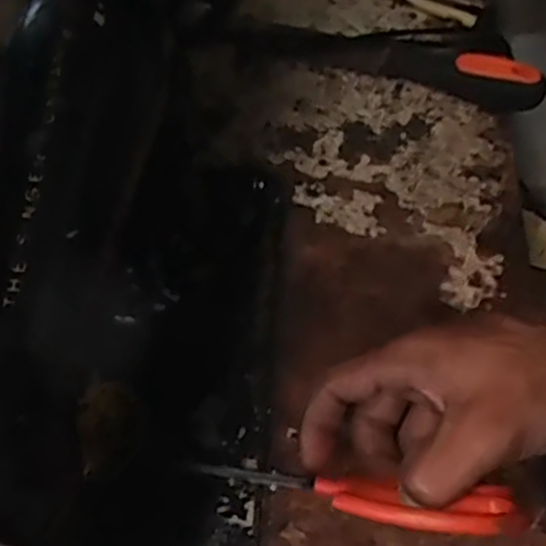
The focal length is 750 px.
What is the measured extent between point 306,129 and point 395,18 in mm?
123

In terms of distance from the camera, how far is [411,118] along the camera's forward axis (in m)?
0.527

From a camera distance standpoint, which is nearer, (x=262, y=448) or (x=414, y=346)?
(x=414, y=346)

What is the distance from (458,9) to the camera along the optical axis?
0.569 meters

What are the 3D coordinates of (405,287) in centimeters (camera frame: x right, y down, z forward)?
(7.9, 0.9, 45.4)

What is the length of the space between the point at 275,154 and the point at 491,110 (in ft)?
0.504

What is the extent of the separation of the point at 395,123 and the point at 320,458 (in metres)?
0.259

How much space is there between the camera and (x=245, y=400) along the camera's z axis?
416 mm

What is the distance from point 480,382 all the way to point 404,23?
35.3 centimetres

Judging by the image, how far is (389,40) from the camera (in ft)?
1.778

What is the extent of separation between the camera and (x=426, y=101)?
531mm

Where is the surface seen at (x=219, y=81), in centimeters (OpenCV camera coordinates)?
(-3.8, -13.3, 52.8)

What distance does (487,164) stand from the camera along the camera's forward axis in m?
0.505

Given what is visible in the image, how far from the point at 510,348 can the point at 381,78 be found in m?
0.284

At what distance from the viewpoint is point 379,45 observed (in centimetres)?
54.3

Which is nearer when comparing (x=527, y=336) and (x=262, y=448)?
(x=527, y=336)

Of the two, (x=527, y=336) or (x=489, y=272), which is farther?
(x=489, y=272)

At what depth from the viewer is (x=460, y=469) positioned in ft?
0.974

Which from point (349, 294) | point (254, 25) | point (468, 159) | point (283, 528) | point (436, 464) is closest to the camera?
point (436, 464)

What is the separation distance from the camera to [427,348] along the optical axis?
12.78 inches

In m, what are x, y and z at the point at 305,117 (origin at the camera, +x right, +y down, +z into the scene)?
(0.022, -0.108, 0.527)

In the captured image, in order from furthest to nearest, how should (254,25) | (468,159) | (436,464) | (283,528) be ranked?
1. (254,25)
2. (468,159)
3. (283,528)
4. (436,464)

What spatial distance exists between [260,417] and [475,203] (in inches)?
7.79
